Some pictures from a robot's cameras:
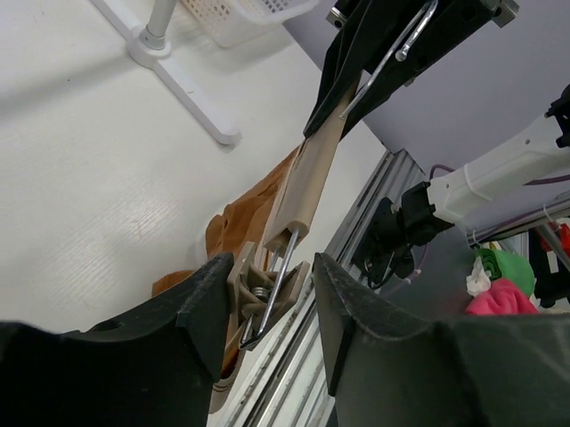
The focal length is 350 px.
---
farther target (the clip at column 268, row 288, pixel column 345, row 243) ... pixel column 345, row 243
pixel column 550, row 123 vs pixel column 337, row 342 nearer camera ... pixel column 337, row 342
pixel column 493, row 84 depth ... 68.5 cm
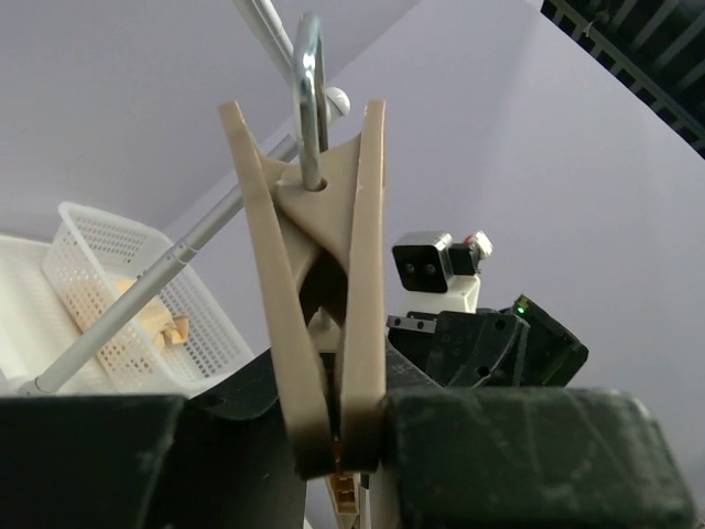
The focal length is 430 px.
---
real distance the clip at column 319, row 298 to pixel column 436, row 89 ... 83.3 cm
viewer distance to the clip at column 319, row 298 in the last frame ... 8.9 cm
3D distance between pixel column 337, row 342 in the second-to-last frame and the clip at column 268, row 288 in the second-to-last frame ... 7.2 cm
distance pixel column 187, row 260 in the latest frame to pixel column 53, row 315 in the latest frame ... 31.6 cm
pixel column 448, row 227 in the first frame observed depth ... 55.2 cm
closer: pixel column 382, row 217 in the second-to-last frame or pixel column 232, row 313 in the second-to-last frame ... pixel column 232, row 313 in the second-to-last frame
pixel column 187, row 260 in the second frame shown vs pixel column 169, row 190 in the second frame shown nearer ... pixel column 187, row 260 in the second frame shown
